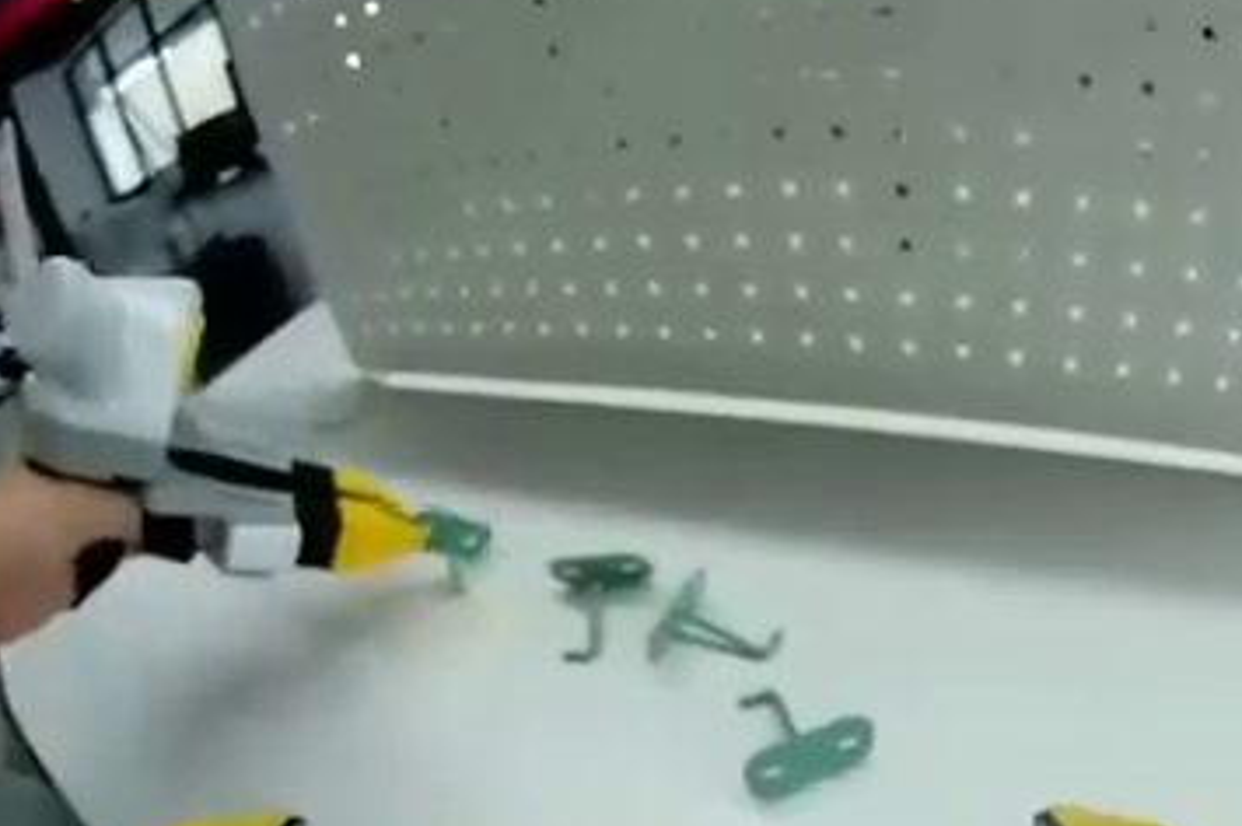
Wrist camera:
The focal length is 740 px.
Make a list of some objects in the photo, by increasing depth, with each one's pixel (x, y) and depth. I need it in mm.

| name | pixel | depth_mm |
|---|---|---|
| green hook | [820, 754] | 222 |
| green hook | [683, 621] | 288 |
| green hook | [589, 582] | 318 |
| green hook | [453, 537] | 337 |

